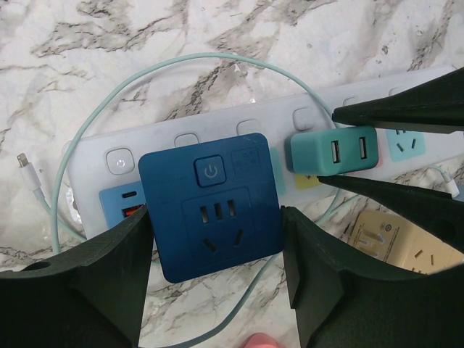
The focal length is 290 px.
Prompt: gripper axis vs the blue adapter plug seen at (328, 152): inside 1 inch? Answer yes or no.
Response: No

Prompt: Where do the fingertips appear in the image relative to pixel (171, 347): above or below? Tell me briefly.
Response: In the image, the fingertips are above pixel (171, 347).

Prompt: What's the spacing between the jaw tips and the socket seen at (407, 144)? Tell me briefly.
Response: I estimate 6.6 inches.

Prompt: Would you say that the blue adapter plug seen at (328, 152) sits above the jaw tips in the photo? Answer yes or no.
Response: Yes.

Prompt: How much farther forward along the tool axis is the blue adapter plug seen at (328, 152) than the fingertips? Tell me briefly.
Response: Roughly 1.1 inches.

